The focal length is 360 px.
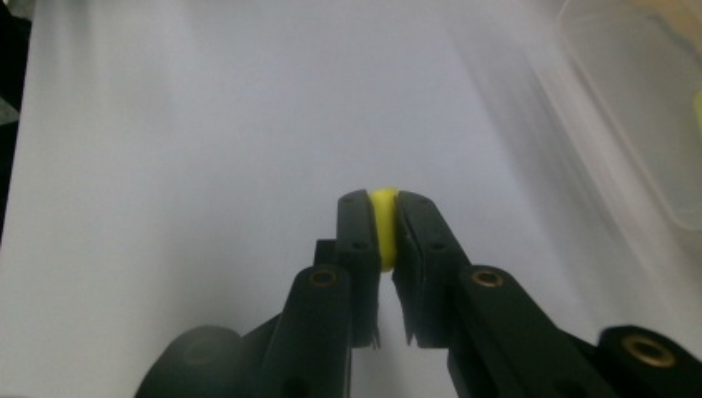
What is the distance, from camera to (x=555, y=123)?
185mm

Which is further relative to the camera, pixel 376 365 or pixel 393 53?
pixel 393 53

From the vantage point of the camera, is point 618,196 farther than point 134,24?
No

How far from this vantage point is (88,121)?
0.204 meters

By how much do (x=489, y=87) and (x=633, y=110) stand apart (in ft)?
0.239

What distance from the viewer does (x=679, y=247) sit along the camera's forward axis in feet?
0.519

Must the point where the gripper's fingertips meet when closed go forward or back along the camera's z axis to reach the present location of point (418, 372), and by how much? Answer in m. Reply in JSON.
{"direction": "forward", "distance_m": 0.036}

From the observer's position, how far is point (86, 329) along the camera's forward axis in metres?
0.163

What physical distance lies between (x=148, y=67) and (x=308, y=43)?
98 mm

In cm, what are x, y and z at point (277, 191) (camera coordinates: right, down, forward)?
(-3.7, -0.3, 18.1)

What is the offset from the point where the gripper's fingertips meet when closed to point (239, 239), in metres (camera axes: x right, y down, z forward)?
(-0.062, 0.013, 0.061)

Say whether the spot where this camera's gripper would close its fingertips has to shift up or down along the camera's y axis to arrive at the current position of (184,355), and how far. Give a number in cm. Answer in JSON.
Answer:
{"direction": "down", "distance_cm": 1.6}

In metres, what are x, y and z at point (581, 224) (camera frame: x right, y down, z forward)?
(0.107, 0.012, 0.165)

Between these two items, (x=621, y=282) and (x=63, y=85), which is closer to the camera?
(x=621, y=282)

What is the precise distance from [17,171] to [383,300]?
209 mm

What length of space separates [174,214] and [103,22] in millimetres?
152

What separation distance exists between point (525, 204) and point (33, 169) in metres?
0.258

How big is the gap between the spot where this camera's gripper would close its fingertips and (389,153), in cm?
7.9

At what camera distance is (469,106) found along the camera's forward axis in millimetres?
192

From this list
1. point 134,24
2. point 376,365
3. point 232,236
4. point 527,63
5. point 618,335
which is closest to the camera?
point 618,335

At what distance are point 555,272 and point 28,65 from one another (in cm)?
31.9

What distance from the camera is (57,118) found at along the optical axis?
0.206 metres

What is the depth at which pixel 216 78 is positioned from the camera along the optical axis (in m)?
0.210

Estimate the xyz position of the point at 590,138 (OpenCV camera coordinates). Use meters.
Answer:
(0.121, -0.030, 0.181)

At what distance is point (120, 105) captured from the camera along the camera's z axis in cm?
20.7

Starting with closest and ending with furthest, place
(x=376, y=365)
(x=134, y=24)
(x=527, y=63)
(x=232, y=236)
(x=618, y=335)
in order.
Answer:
(x=618, y=335), (x=376, y=365), (x=232, y=236), (x=527, y=63), (x=134, y=24)

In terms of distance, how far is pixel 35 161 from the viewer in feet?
0.646
